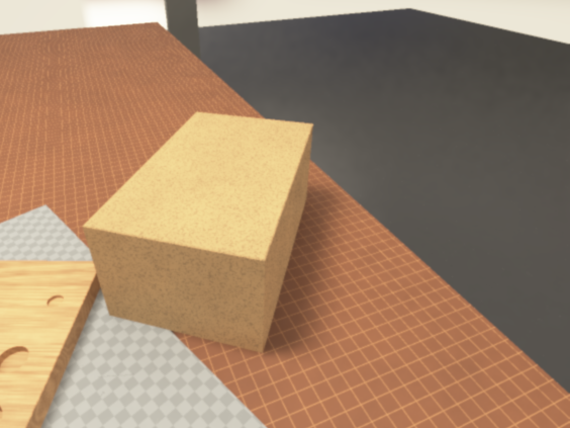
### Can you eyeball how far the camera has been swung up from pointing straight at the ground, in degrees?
53

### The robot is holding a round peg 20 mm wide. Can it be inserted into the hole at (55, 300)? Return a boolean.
false

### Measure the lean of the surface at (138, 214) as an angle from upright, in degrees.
90

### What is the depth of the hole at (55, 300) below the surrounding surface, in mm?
4

